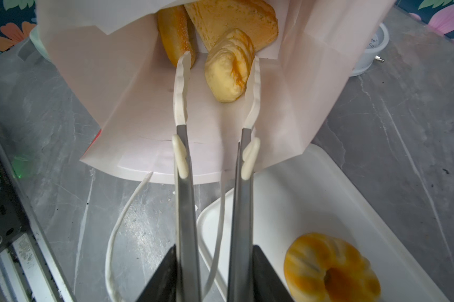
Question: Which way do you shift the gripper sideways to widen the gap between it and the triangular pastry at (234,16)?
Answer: left

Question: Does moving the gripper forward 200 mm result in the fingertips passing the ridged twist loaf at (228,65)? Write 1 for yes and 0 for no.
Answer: 1

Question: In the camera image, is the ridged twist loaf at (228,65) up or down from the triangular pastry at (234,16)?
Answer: down

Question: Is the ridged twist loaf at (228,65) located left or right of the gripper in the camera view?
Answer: right

